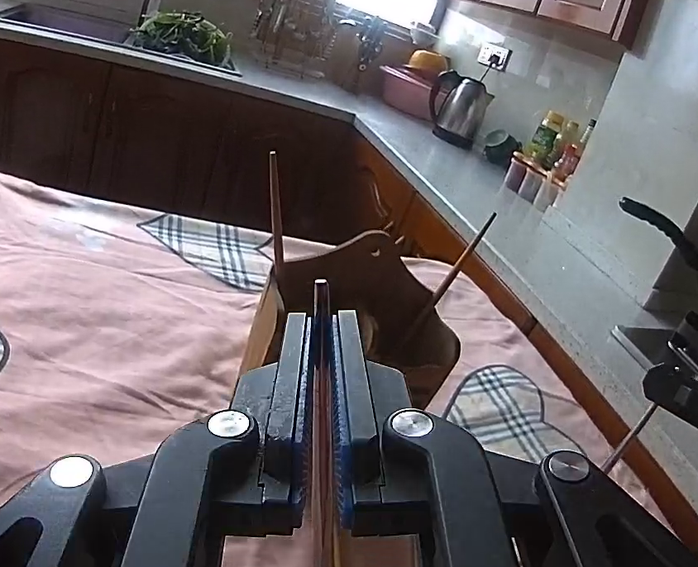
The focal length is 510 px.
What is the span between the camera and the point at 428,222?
105.6 cm

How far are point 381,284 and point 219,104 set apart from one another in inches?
43.21

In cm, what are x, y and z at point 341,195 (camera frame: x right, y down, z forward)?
(-2.0, -25.0, 144.4)

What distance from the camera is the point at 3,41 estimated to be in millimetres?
1003

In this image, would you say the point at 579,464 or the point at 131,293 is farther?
the point at 131,293

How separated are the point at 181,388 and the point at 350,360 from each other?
0.35 m

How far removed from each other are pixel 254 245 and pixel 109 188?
0.91 meters

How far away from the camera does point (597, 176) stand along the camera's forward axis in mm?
1032

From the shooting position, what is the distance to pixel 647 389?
213mm

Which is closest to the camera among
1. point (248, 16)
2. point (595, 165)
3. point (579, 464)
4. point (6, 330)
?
point (579, 464)

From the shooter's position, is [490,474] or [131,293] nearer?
[490,474]

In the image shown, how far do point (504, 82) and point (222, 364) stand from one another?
158.1 cm

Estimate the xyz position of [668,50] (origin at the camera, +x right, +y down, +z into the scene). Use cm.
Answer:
(69.1, -45.3, 84.2)

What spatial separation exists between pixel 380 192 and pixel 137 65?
0.73m

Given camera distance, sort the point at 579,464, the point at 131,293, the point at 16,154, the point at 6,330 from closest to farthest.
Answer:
the point at 579,464 → the point at 6,330 → the point at 131,293 → the point at 16,154

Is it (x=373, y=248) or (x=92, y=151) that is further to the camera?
(x=92, y=151)

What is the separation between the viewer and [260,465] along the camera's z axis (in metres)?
0.08

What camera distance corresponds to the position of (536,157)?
1399 mm

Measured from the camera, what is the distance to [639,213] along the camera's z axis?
685 mm

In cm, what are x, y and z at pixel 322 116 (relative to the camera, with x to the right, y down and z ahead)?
(-7.3, -48.0, 141.4)

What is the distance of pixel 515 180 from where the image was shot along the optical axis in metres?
1.31

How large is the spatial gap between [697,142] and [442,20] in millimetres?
1596

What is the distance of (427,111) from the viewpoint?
5.701ft
